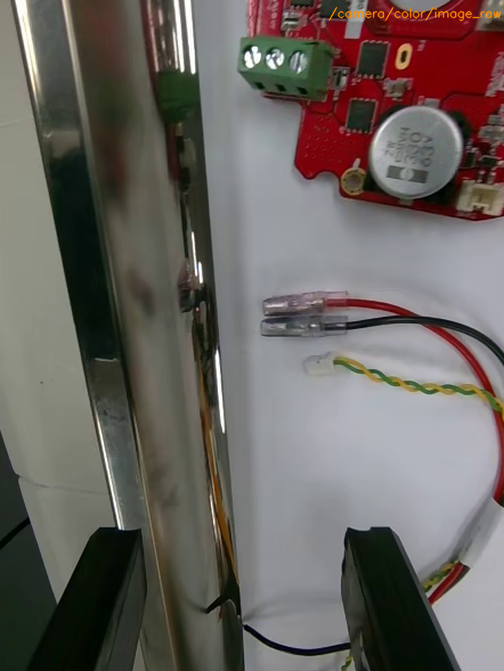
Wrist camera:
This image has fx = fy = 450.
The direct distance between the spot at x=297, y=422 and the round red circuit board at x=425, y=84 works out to 9 centimetres.
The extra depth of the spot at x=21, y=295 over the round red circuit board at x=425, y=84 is 5 centimetres.
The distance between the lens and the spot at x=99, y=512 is 17 centimetres.
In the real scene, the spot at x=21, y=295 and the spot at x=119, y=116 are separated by 8 centimetres, point to point.
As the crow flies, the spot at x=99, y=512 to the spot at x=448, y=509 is 12 centimetres.
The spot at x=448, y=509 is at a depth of 13 centimetres.
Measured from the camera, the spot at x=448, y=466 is 13 centimetres away.
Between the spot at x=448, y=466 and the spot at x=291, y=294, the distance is 7 centimetres.
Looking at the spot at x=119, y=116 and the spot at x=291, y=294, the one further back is the spot at x=291, y=294.
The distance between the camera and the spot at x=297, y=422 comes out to 13 centimetres.
